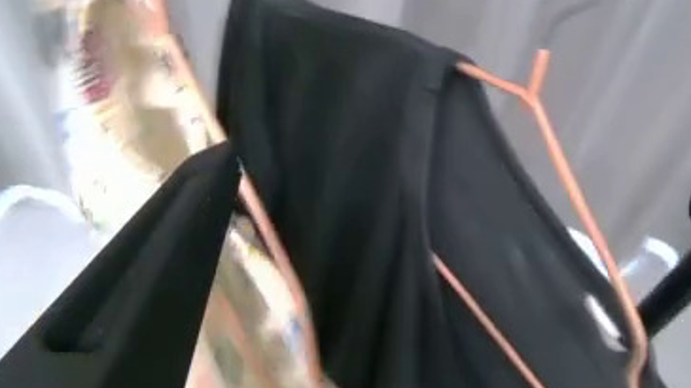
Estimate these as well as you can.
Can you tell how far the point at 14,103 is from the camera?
I'd say 1173mm.
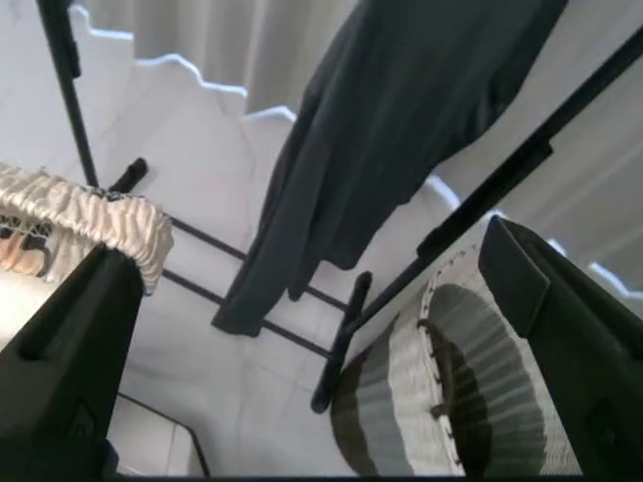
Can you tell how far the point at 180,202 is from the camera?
I'd say 1206mm.
